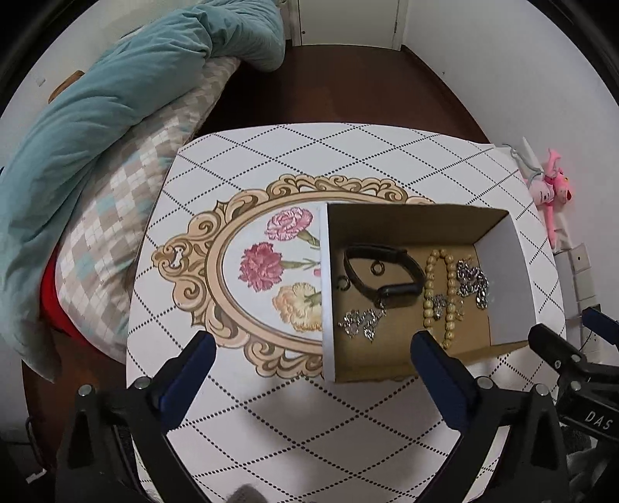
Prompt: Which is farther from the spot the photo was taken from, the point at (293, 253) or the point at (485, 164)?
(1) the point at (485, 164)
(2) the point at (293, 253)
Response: 1

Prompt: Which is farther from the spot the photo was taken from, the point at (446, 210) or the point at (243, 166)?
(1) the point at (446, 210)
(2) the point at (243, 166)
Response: 2

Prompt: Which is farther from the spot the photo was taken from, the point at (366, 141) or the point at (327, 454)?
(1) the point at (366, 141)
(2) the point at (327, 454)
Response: 1

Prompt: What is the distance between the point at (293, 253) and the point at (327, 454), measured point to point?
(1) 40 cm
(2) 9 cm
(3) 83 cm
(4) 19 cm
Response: 4

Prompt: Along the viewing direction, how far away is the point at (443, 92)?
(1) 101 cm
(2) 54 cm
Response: 1

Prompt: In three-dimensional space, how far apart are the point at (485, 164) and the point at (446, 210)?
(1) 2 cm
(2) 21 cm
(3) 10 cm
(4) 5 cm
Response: 2

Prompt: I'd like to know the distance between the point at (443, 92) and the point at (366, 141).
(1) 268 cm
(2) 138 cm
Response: 2

